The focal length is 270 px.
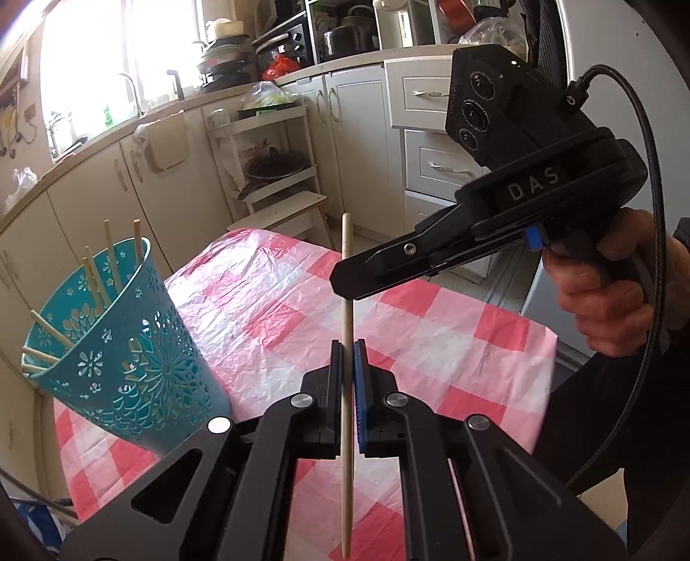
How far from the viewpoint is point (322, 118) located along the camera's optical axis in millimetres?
926

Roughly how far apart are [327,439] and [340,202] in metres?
1.153

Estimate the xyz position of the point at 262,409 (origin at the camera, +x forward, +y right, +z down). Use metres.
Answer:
(0.209, -0.072, 0.114)

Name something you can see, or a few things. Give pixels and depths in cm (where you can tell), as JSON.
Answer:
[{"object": "shelf cart", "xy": [282, 185], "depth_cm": 101.0}, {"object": "wooden chopstick", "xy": [346, 241]}, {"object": "teal perforated holder", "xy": [130, 358], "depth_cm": 10.2}]

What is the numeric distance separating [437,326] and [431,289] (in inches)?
2.17

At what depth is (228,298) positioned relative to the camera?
1.086 ft

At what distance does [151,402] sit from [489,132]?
24.1cm

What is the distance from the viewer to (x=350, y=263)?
110 millimetres

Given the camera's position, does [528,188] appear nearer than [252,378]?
Yes

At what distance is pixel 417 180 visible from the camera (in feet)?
2.660

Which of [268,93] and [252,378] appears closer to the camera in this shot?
[252,378]

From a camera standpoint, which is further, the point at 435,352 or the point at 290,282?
the point at 290,282

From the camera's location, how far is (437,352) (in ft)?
0.755

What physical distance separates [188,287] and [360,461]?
340mm

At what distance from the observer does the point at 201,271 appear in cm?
38.6

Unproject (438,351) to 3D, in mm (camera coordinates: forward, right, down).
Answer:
(231, 88, 66)

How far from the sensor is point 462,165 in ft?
2.186

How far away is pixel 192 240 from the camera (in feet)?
3.457
